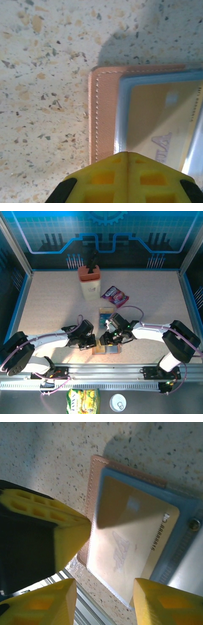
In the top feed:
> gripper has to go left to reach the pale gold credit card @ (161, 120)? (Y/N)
N
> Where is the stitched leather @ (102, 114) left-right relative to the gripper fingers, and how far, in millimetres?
13 mm to the left
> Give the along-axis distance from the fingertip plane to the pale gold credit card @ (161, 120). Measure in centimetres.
1.8 cm
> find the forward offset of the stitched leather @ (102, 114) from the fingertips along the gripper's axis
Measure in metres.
0.006 m
